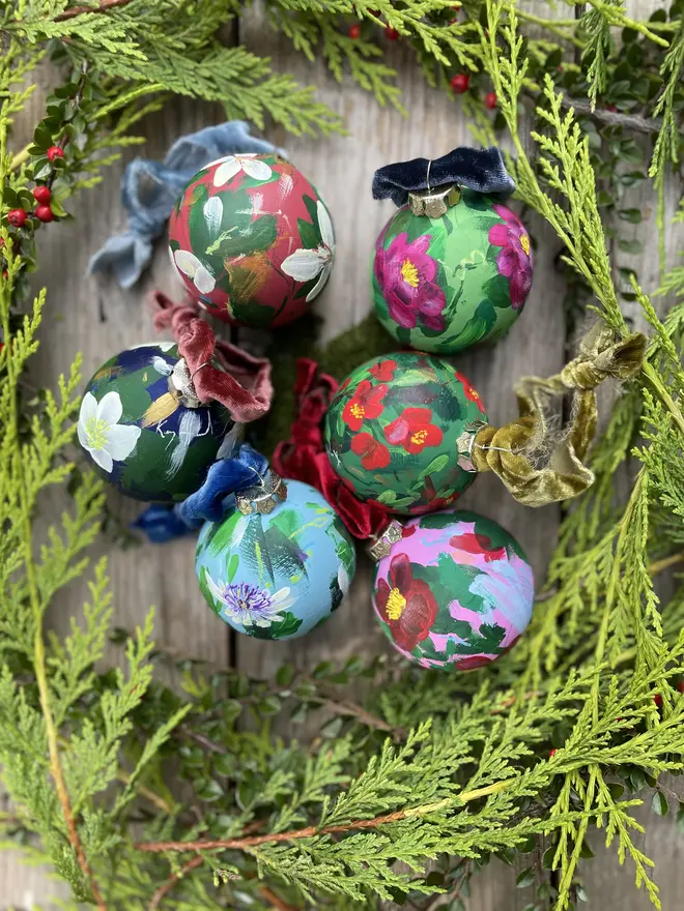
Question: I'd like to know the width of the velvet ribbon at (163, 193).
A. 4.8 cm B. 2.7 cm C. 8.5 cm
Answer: B.

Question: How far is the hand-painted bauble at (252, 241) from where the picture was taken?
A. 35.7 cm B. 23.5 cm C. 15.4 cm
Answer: A.

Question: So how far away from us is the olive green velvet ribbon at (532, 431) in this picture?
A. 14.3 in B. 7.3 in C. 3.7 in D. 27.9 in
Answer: A.

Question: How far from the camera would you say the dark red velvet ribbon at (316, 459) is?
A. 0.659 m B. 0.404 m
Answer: B.

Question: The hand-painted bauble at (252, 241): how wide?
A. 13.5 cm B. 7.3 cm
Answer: B.

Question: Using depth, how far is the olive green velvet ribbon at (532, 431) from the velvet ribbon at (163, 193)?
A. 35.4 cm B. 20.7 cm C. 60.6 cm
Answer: B.

